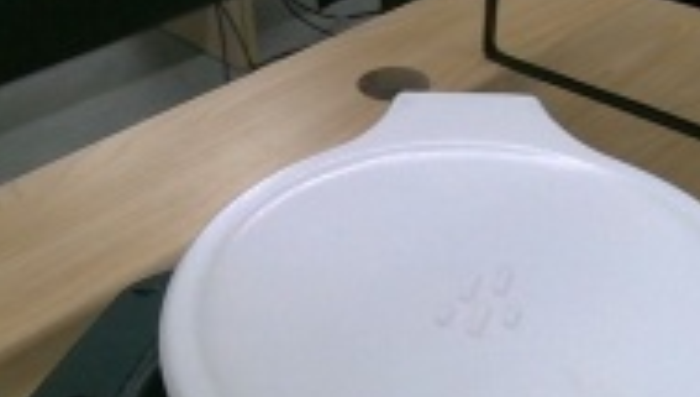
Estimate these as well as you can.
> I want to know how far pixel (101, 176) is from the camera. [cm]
Estimated at 54.1 centimeters.
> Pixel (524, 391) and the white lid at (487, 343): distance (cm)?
That's roughly 0.6 centimeters.
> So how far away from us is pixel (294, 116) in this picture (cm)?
I'd estimate 59.2 centimeters.
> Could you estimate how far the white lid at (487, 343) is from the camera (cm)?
Somewhere near 7.2 centimeters.
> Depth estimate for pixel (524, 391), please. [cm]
Estimated at 6.8 centimeters.
